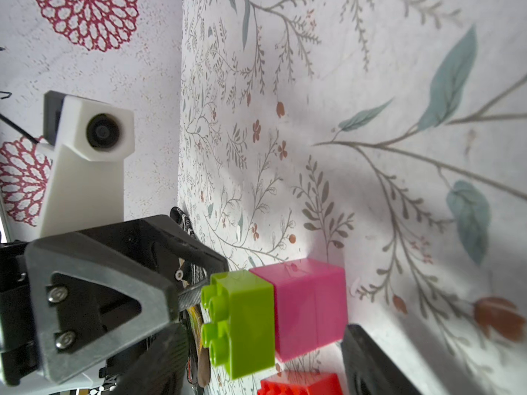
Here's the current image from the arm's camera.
**Need the vertical delta between the gripper's pointing axis and the pink brick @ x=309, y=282 in gripper coordinates. Reply in plain English.**
You need 0.005 metres up.

**What's the left-right separation from the fingertips to the green toy block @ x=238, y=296? Reply in plain English.**
Roughly 0.011 metres to the left for the green toy block.

**What's the horizontal offset of the pink brick from the tool tip in this view? Reply in plain English.**
From here, 0.020 metres to the right.

**How far does the hand need to go straight ahead to be even with the pink brick? Reply in plain English.**
About 0.023 metres along the axis.

